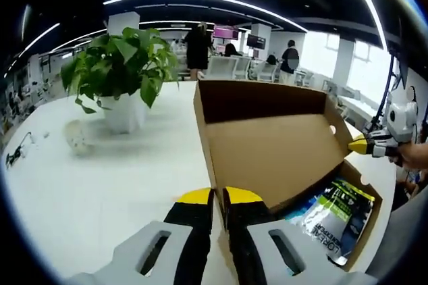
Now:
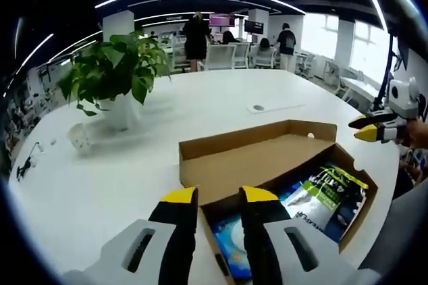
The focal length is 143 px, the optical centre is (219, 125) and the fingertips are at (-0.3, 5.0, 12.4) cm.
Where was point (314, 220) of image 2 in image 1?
[331, 231]
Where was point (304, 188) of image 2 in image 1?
[320, 202]
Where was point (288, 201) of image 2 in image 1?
[307, 215]
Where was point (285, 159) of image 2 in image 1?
[302, 174]
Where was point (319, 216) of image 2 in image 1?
[335, 227]
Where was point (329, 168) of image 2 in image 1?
[340, 183]
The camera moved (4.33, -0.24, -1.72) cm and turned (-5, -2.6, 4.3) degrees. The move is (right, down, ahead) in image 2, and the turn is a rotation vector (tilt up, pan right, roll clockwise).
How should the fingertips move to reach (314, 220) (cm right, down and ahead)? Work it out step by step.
Match in image 1: (331, 231)
Lens distortion: too large to triangulate
Estimated depth ≈ 13.3 cm
Right of the camera ≈ 13.3 cm
Down from the camera ≈ 13.3 cm
Offset = (right, down, depth) − fingertips = (13.3, 13.3, 13.3) − (-0.3, 5.0, 12.4) = (13.6, 8.3, 0.9) cm
Between the fingers? no
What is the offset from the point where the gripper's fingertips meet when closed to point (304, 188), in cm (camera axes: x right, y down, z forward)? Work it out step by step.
Match in image 1: (320, 202)
Lens distortion: too large to triangulate
Estimated depth ≈ 18.4 cm
Right of the camera ≈ 13.7 cm
Down from the camera ≈ 10.1 cm
Offset = (right, down, depth) − fingertips = (13.7, 10.1, 18.4) − (-0.3, 5.0, 12.4) = (14.0, 5.1, 6.0) cm
Between the fingers? no
